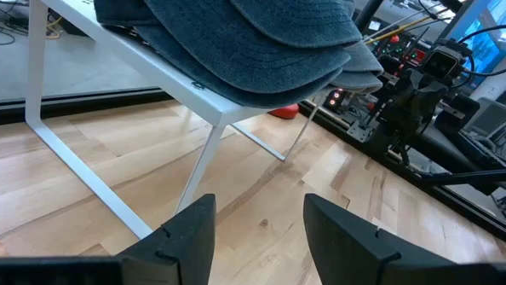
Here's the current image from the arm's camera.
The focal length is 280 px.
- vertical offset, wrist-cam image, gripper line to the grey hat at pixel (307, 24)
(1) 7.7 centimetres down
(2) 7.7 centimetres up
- (2) 7.7 centimetres up
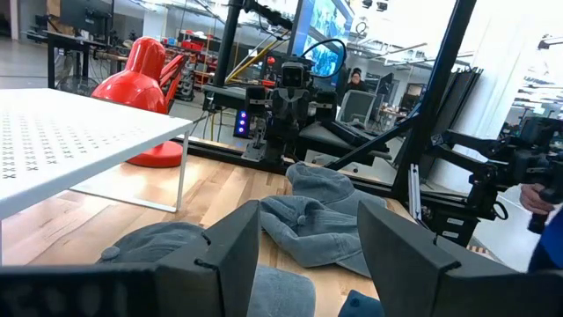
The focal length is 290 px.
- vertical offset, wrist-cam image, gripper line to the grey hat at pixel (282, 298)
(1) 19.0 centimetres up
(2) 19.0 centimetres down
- (2) 19.0 centimetres down
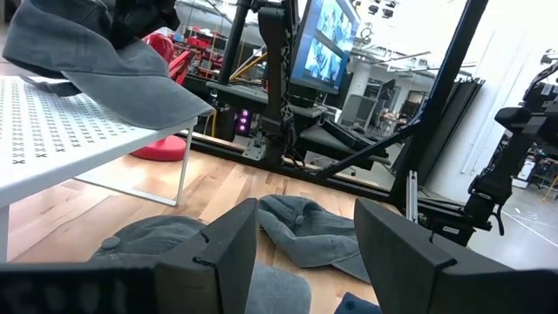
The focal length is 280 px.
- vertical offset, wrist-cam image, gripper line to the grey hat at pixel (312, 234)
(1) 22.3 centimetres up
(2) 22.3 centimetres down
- (2) 22.3 centimetres down
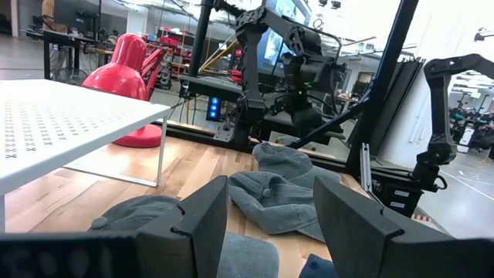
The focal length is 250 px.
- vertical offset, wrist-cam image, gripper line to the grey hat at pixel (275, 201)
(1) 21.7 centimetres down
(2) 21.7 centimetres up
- (1) 21.7 centimetres down
